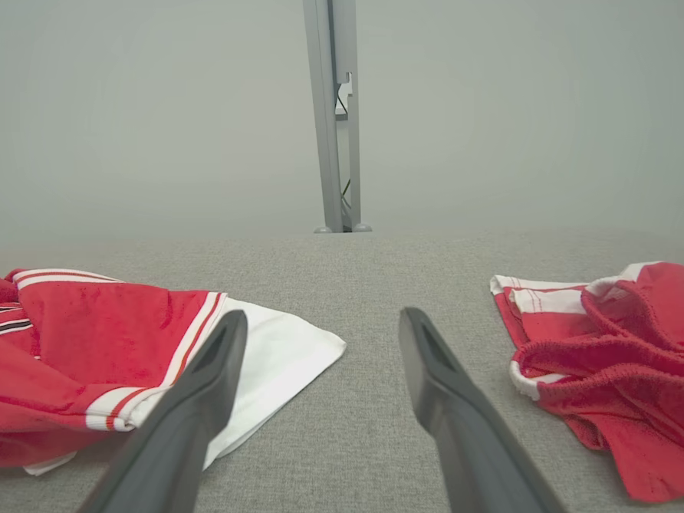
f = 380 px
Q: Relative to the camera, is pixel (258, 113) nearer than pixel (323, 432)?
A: no
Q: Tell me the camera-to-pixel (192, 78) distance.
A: 605 millimeters
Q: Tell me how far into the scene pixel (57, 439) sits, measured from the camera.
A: 175 millimeters
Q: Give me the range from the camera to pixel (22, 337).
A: 219 millimeters
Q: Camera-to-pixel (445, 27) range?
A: 573 millimeters
